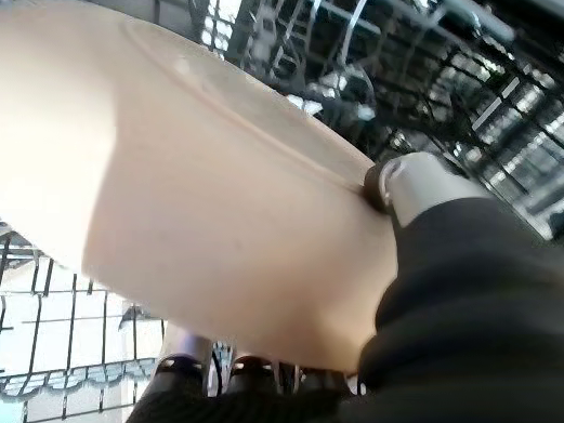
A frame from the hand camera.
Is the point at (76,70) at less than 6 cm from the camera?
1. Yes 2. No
2
